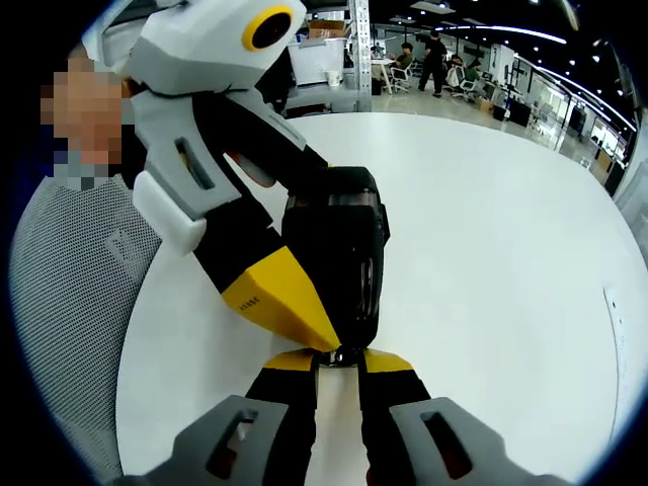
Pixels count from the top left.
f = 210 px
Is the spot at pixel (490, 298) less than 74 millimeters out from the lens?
No.

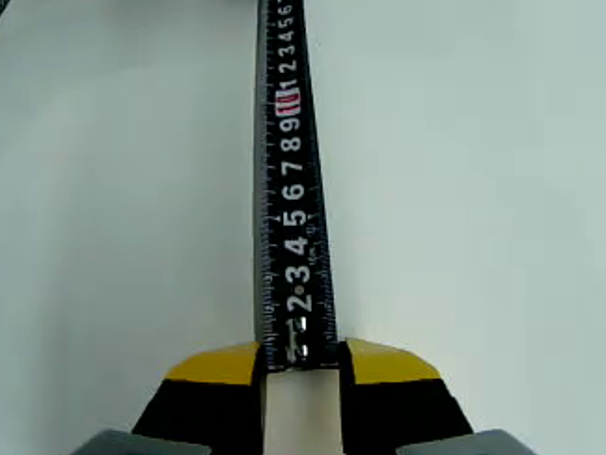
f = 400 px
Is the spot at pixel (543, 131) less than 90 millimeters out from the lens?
No.

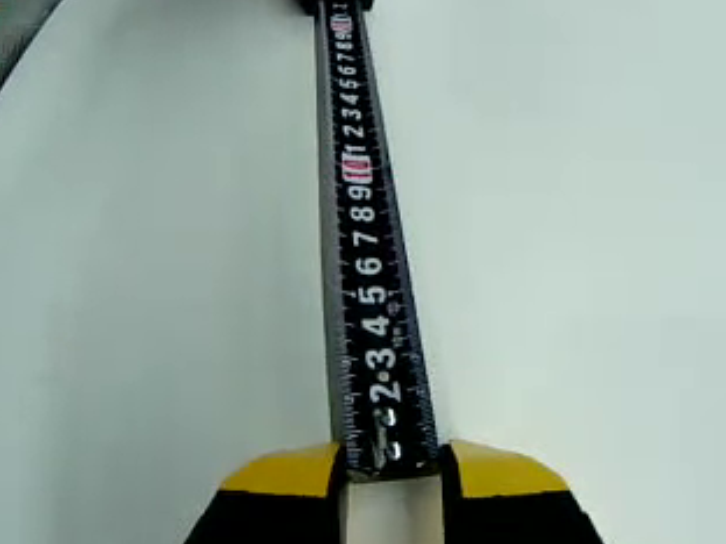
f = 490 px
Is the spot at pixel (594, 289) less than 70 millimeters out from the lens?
No.

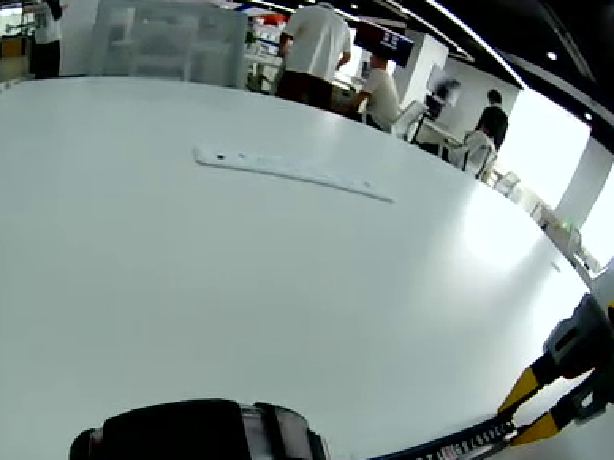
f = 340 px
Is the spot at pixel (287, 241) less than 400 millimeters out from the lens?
Yes.

